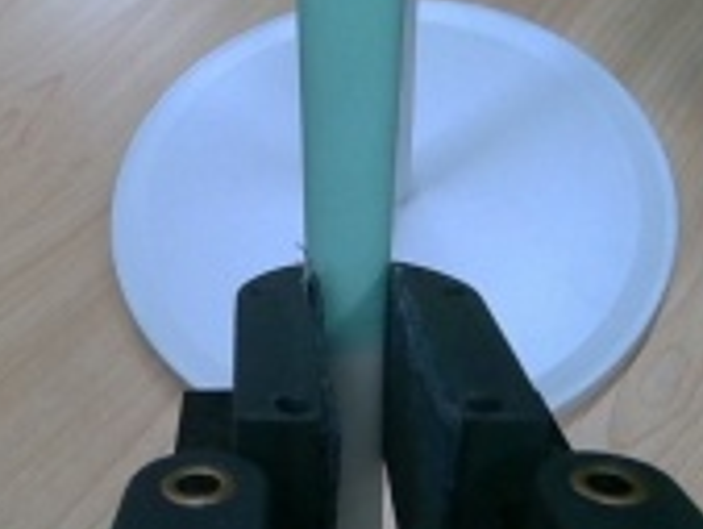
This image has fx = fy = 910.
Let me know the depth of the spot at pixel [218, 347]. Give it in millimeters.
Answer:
About 311 mm.
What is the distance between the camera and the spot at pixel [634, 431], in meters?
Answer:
About 0.302 m.
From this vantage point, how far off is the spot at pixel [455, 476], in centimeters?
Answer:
About 7.7 cm.
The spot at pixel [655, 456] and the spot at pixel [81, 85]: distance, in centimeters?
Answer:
About 27.6 cm.
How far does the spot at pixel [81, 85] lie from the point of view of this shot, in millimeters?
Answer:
About 394 mm.
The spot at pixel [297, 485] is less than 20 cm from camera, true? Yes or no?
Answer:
Yes.
